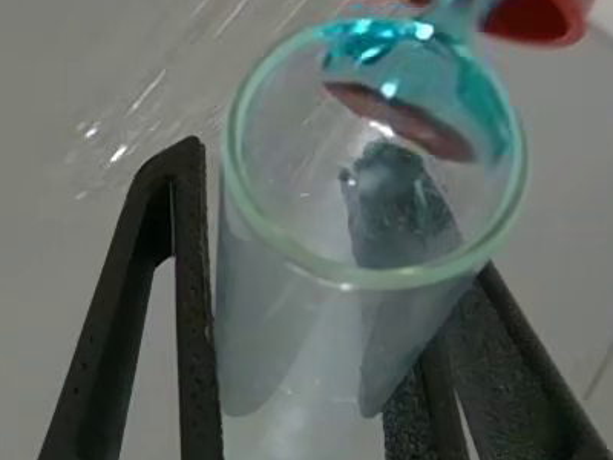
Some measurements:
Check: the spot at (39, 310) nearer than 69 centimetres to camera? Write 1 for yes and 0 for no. 1
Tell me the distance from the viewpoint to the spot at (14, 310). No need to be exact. 43 centimetres
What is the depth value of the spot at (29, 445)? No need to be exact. 45 centimetres
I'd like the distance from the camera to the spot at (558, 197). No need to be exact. 56 centimetres
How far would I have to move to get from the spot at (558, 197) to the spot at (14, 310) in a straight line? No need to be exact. 30 centimetres
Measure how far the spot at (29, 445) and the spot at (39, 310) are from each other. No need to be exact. 7 centimetres
